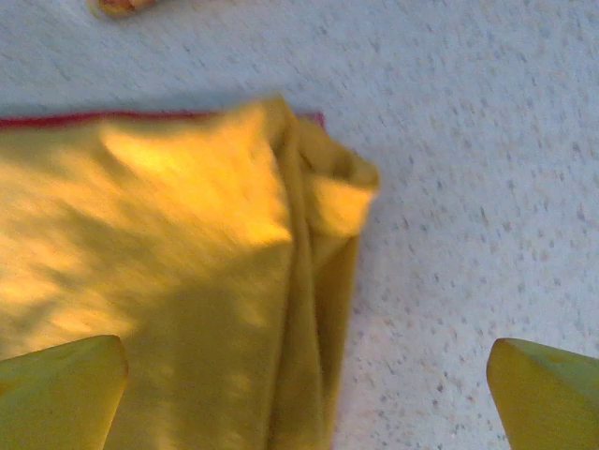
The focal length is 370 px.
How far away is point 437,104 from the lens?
0.21 m

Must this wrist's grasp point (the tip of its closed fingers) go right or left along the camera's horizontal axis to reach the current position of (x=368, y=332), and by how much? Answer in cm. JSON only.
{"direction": "right", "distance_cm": 3.3}

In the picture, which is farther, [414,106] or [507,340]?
[414,106]

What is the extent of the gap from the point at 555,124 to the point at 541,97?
0.057 feet

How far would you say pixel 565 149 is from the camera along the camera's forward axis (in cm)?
19.1

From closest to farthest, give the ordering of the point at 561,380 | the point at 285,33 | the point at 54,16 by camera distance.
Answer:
the point at 561,380, the point at 285,33, the point at 54,16

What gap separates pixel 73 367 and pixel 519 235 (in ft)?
0.64

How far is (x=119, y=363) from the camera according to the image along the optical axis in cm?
9.2

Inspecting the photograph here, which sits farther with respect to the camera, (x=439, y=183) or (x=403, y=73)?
(x=403, y=73)

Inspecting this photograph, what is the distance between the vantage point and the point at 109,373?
8.7 cm

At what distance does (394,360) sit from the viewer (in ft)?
0.58

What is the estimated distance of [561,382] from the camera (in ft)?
0.22

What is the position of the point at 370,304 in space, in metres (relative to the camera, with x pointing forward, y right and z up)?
(0.186, 0.036, -0.041)

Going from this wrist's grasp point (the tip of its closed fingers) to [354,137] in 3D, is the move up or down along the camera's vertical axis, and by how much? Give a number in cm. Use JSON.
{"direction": "up", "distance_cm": 8.5}

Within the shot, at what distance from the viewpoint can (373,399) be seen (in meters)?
0.17

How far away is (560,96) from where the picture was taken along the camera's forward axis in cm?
19.9

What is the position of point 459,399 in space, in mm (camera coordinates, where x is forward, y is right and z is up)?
(168, 74, -82)

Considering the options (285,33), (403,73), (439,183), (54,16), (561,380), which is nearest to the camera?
(561,380)

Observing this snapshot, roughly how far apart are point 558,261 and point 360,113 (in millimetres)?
129

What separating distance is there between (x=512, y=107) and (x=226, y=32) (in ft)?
0.61

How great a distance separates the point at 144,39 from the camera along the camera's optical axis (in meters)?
0.26

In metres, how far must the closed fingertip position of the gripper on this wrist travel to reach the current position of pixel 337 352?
0.08

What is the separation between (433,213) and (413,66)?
0.09 meters

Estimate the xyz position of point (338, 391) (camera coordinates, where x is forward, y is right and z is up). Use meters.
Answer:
(0.173, 0.018, -0.079)

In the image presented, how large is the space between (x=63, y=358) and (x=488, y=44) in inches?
9.89

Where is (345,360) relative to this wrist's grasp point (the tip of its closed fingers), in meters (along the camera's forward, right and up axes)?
(0.087, 0.022, -0.033)
